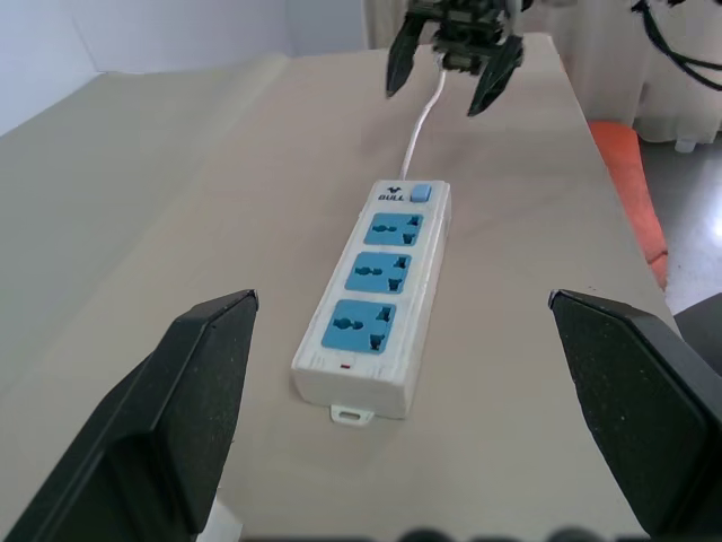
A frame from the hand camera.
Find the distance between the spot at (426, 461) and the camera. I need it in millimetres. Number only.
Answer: 204
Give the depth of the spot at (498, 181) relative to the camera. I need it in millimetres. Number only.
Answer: 360
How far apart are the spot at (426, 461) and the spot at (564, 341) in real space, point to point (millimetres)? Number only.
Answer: 129
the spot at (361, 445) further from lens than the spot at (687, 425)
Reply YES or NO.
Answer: YES
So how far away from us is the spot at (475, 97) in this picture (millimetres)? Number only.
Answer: 345
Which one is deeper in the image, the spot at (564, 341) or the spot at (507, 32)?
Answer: spot at (507, 32)
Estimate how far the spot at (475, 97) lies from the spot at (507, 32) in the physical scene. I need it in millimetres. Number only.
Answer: 50
